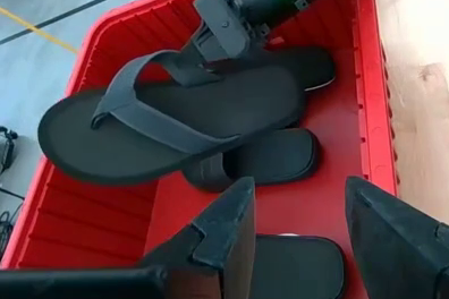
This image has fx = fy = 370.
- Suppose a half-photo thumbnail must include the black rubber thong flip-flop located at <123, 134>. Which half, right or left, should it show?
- left
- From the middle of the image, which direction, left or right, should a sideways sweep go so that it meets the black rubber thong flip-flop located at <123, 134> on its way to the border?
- left
